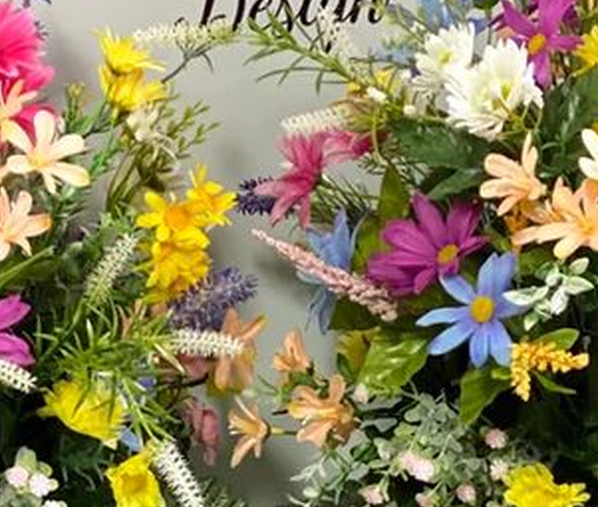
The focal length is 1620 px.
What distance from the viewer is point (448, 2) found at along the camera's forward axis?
47.2 inches

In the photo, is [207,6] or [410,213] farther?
[207,6]

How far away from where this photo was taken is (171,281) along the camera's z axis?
44.4 inches

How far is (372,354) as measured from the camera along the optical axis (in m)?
1.10

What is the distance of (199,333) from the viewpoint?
3.69 feet

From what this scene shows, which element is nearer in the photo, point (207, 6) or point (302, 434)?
point (302, 434)

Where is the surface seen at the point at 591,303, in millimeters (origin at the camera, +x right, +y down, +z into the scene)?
(192, 33, 1077)

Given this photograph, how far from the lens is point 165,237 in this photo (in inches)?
43.9

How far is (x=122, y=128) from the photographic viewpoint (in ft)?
3.90

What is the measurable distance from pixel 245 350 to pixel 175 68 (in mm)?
279

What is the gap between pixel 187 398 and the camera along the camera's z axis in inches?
49.2

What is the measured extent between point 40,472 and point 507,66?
1.33ft

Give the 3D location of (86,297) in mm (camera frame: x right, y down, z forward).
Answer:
(-143, 29, 1088)

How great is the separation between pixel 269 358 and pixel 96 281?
13.4 inches

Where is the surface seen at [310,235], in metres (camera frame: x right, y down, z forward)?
(0.01, -0.01, 1.19)

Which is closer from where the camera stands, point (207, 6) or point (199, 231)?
point (199, 231)

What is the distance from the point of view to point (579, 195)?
1.02 m

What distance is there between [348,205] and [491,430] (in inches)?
8.9

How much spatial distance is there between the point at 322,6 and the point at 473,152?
13.2 inches

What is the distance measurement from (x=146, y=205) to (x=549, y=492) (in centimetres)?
37

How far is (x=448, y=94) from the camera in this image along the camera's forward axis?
3.53 feet
